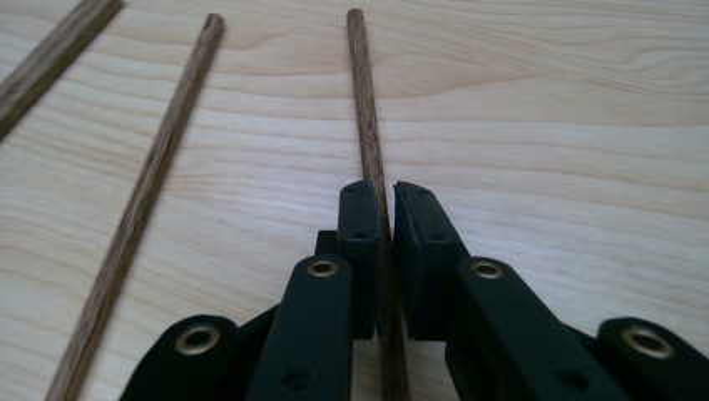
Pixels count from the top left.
At what distance from the camera does the surface at (84,179) appear? I need it in metres.
=> 0.13 metres
Quick one: depth of the surface at (484,266)? I need it in metres.
=> 0.07 metres
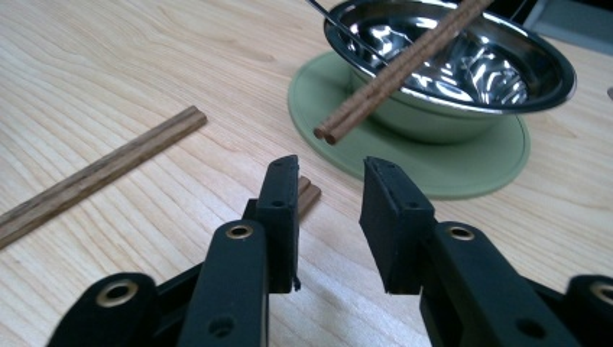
At what distance from the camera does the surface at (301,28) appear? I need it in metres.
=> 0.29 metres
Quick one: depth of the surface at (276,145)? I need it in metres.
=> 0.18 metres
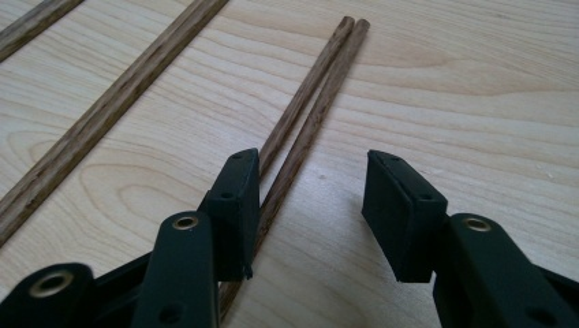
At what distance from the camera does the surface at (172,207) appear? I need it in metres.
=> 0.12 metres
Quick one: depth of the surface at (351,107)? I need it in metres.
=> 0.14 metres
